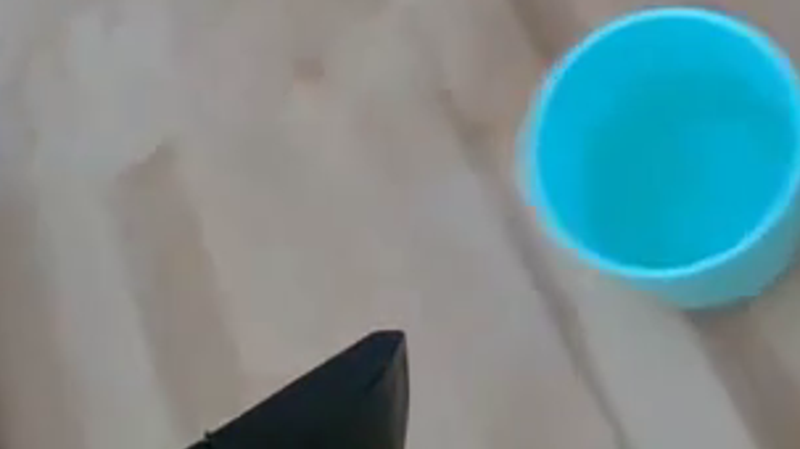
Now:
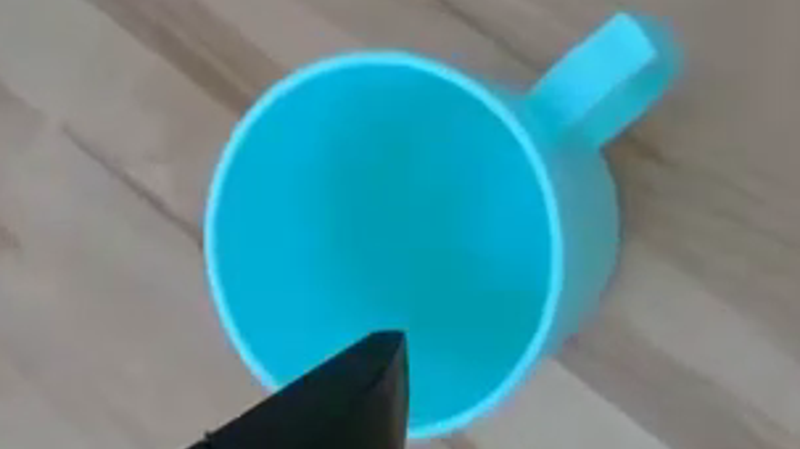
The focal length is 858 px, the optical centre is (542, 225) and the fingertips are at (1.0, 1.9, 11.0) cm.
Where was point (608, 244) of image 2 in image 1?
[780, 258]
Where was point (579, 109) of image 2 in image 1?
out of view
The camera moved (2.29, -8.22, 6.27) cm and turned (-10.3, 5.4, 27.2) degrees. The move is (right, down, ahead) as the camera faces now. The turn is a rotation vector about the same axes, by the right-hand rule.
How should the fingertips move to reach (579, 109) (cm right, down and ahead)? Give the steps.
Same point in image 1: out of view, so can't triangulate
Depth: about 18.3 cm
Right of the camera = (x - centre x) * depth / focal length = (579 - 542) * 18.3 / 858 = 0.8 cm
Down from the camera = (y - centre y) * depth / focal length = (109 - 225) * 18.3 / 858 = -2.5 cm
Offset = (right, down, depth) - fingertips = (0.8, -2.5, 18.3) - (1.0, 1.9, 11.0) = (-0.2, -4.4, 7.3) cm
Is that point where the fingertips would close? no
